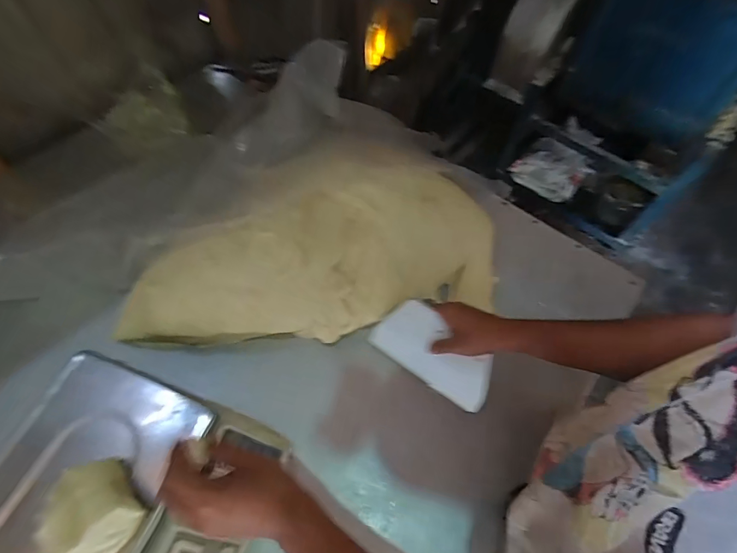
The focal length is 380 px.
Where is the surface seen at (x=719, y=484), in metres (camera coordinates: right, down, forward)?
(0.194, 0.115, 0.208)

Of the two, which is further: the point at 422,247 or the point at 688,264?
the point at 688,264

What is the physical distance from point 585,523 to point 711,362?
160 mm

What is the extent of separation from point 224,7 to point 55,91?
0.530 metres

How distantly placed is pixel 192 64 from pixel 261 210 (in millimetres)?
835

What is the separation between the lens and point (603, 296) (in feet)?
2.325

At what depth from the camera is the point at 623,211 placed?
5.521ft

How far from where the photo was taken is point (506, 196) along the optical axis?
0.855 metres

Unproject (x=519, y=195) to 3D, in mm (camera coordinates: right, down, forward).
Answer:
(746, -400, 1855)

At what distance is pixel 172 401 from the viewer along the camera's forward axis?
53.8 centimetres

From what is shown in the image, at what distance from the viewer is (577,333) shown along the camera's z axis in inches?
18.09

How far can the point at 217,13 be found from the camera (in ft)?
3.812

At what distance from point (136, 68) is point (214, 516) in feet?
3.918

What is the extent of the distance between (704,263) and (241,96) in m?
2.143

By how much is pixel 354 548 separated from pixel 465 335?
27.2 centimetres

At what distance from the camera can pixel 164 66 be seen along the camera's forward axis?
1095 mm

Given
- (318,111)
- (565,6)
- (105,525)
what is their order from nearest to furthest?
(105,525)
(318,111)
(565,6)

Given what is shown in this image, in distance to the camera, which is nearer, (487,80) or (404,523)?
(404,523)

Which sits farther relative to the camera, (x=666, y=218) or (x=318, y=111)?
(x=666, y=218)

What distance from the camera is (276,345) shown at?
0.648m

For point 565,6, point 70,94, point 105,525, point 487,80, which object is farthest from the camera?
point 487,80

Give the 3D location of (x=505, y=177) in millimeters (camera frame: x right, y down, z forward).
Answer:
(667, -482, 1831)

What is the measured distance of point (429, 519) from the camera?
528 mm
